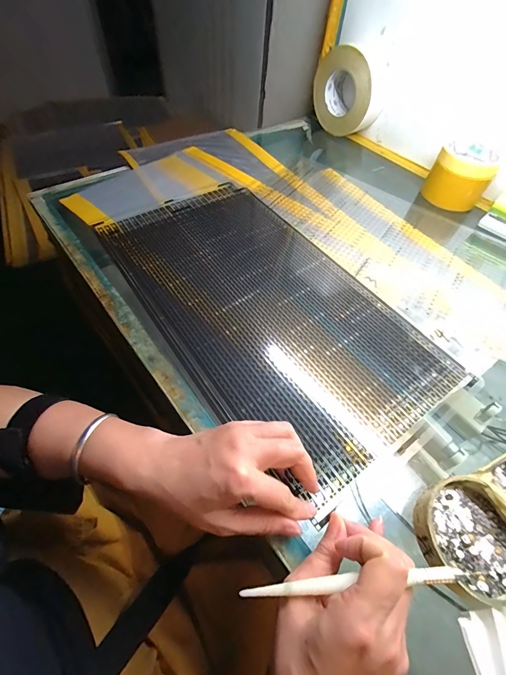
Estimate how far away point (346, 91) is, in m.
0.59
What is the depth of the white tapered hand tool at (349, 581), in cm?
19.8
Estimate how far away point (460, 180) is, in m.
0.50
